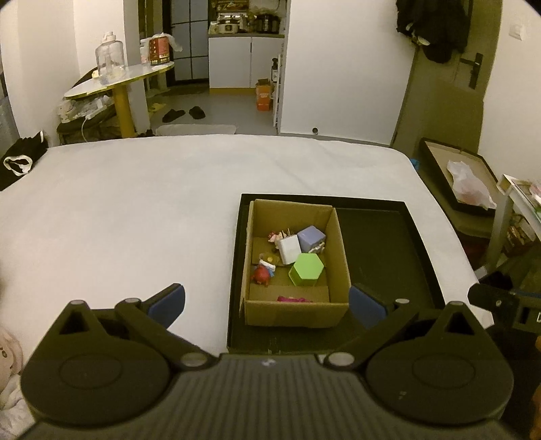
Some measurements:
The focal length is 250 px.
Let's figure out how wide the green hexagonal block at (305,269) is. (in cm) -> 4.6 centimetres
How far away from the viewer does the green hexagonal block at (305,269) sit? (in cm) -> 39.5 centimetres
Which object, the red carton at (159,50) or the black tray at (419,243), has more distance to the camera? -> the red carton
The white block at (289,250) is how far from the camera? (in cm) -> 43.4 centimetres
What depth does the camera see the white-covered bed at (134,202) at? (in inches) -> 22.3 inches
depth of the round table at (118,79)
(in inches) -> 27.3 inches
